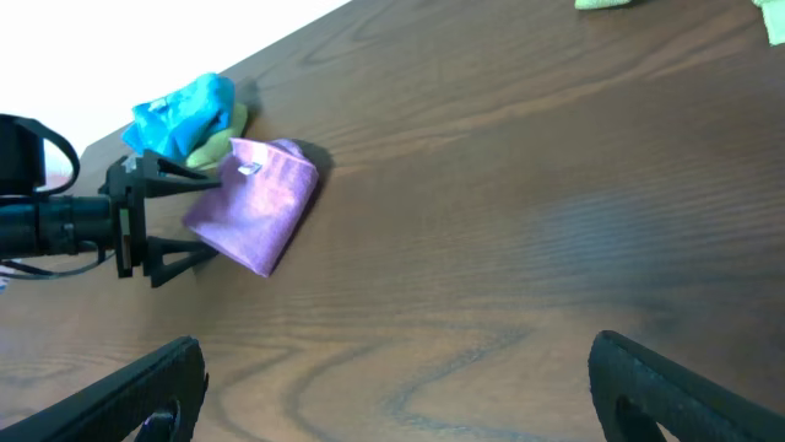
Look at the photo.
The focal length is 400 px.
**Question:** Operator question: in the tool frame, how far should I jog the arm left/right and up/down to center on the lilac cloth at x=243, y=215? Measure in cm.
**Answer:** You'd move 15.8 cm to the left and 10.1 cm down.

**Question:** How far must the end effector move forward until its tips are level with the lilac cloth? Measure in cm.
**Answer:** Estimated 31.5 cm.

